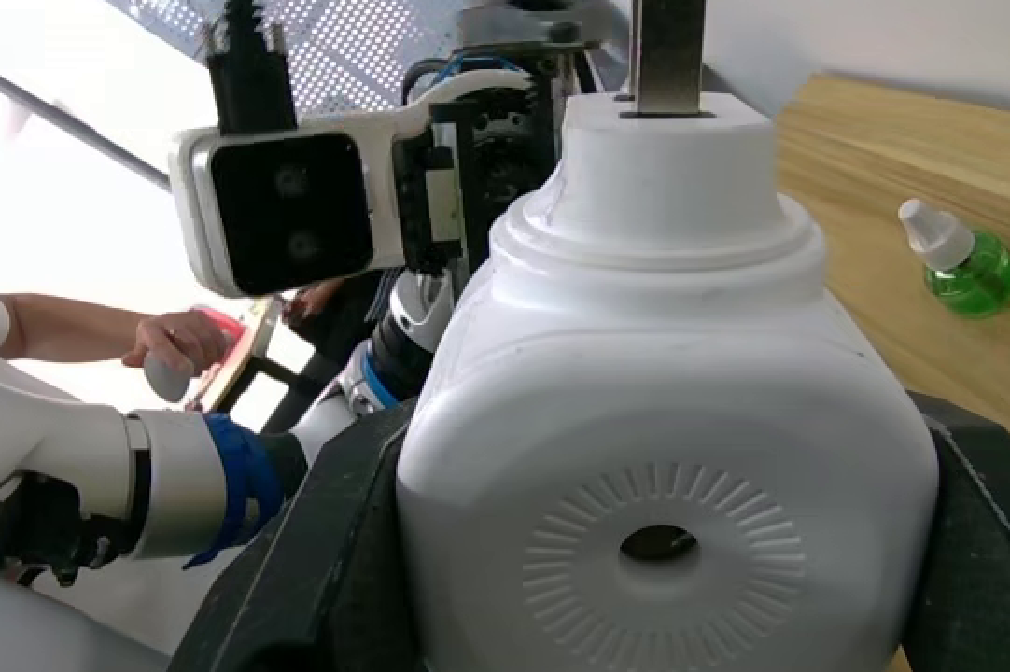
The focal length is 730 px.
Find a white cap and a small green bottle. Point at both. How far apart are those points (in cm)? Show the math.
White cap: at (941, 239), depth ≈ 38.6 cm
Small green bottle: at (975, 273), depth ≈ 39.8 cm
Offset in the image plane ≈ 3.0 cm
Depth offset = 39.8 − 38.6 = 1.2 cm
Total distance = √(offset in the image plane² + depth offset²) = √(3.0² + 1.2²) = 3.2 cm
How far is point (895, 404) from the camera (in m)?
0.071
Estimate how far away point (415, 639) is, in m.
0.082
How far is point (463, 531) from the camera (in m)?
0.073
